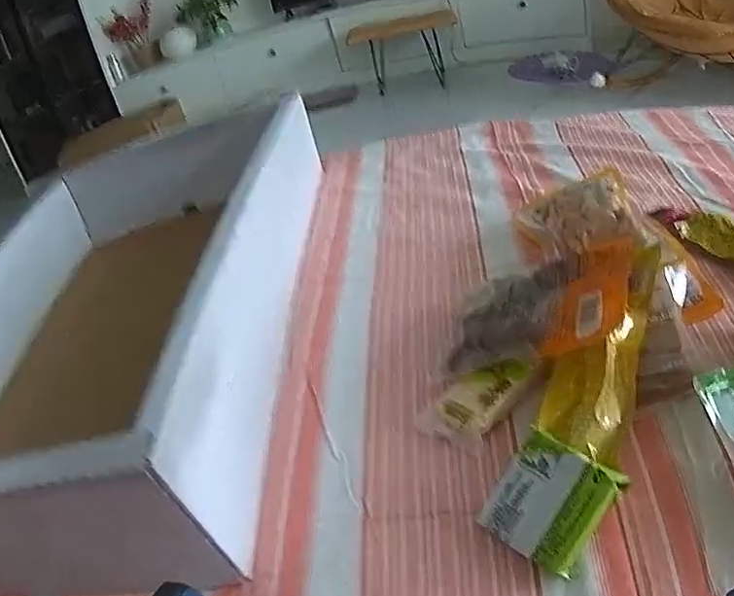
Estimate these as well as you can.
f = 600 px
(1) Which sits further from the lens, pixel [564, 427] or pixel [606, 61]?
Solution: pixel [606, 61]
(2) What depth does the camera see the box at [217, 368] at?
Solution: approximately 0.320 m
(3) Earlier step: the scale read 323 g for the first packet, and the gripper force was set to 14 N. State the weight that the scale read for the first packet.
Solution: 323 g
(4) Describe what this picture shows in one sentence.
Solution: An open, empty white box sits beside a pile of packaged goods on a cloth-covered table, with white cabinets and a wooden bench in the background.
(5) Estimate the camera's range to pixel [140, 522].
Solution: approximately 0.257 m
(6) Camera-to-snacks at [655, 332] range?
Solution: approximately 0.315 m
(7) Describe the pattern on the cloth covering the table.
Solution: It has stripes in shades of pink, red and pale grey.
